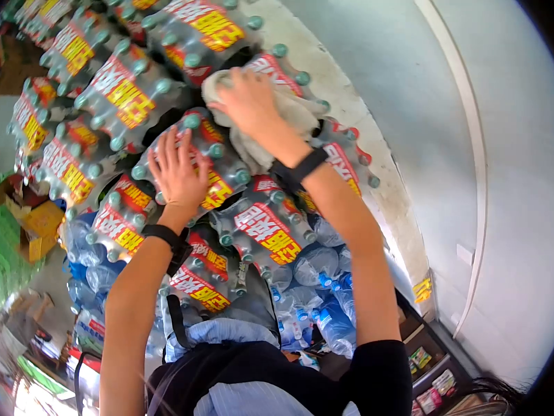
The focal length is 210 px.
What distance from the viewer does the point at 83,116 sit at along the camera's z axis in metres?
0.304

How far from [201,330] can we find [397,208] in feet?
2.624

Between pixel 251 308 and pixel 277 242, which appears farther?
pixel 251 308

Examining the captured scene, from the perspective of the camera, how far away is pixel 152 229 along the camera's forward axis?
28.3cm

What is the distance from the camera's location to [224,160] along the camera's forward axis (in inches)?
14.36

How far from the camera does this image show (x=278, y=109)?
304mm

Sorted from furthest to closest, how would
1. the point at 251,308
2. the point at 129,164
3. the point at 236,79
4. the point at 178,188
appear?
the point at 251,308 → the point at 129,164 → the point at 178,188 → the point at 236,79

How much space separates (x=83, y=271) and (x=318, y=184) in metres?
1.249

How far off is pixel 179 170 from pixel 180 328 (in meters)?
0.324

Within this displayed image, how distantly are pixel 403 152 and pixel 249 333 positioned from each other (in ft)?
2.330

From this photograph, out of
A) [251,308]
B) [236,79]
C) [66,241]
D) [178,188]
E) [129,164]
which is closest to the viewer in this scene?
[236,79]

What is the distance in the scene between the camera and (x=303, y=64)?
19.51 inches

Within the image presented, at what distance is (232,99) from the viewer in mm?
272

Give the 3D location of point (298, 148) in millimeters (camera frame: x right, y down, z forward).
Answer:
(30, -82, 288)

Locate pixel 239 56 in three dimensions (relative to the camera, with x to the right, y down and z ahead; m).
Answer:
(-0.070, -0.310, 0.351)

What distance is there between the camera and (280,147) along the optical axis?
28.8 centimetres

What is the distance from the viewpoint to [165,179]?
322mm

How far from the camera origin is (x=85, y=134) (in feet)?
0.964

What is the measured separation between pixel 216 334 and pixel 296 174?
0.349m

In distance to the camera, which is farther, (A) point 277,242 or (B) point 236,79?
(A) point 277,242

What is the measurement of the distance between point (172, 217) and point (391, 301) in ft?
1.122

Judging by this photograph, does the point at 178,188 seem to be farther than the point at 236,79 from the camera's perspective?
Yes

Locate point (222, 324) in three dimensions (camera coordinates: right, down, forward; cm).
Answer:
(-10.9, 24.1, 38.3)
